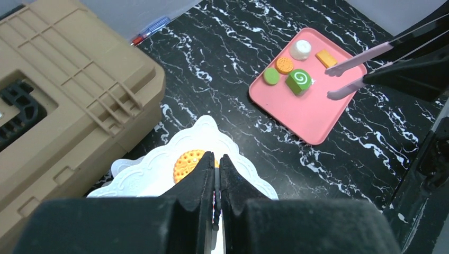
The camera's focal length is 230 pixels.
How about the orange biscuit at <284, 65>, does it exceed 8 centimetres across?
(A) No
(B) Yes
(A)

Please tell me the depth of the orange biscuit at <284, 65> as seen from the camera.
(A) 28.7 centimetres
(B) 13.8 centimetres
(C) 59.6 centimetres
(C)

